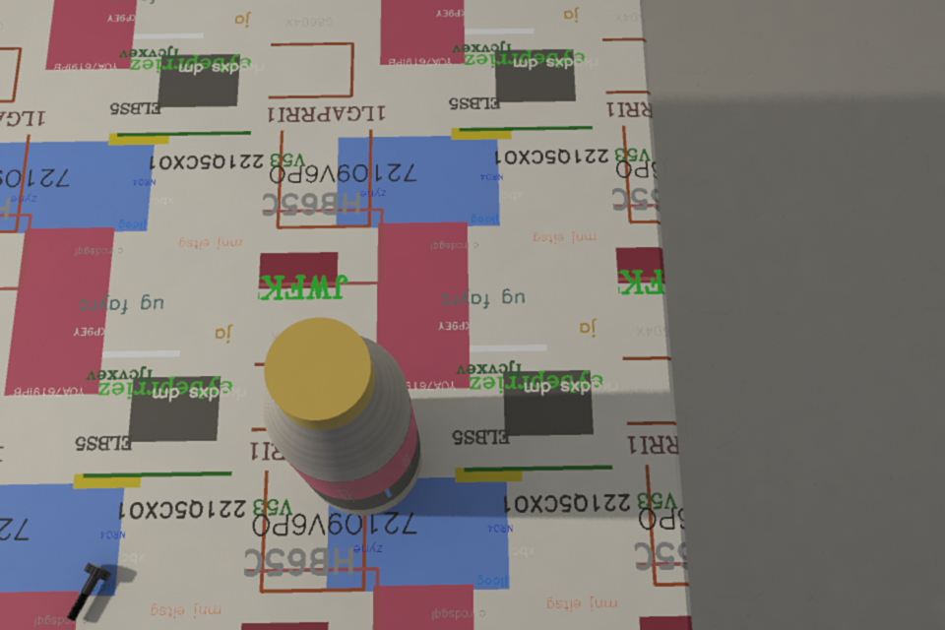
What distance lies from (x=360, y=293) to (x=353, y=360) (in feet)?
0.49

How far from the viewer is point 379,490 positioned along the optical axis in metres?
0.37

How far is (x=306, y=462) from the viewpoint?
0.33m

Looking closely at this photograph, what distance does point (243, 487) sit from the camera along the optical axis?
1.374ft

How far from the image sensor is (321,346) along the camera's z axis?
29.9 centimetres

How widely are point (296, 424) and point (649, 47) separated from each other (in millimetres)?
992

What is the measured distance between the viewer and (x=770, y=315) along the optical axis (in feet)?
3.63

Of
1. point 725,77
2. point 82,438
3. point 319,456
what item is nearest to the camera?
point 319,456

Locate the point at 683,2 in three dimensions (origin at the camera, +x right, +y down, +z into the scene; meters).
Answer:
(0.245, -0.363, 1.227)

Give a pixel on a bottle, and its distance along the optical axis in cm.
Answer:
[342,415], 29.5 cm

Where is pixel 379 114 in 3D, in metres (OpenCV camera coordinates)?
(-0.041, -0.089, 0.471)

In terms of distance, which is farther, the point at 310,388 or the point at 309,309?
the point at 309,309

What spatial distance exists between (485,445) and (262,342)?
10.2 cm

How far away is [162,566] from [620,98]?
0.28 meters

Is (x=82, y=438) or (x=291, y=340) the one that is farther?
(x=82, y=438)

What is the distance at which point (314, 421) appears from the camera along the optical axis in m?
0.29

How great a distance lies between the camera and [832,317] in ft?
3.63

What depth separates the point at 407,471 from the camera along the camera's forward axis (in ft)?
1.26
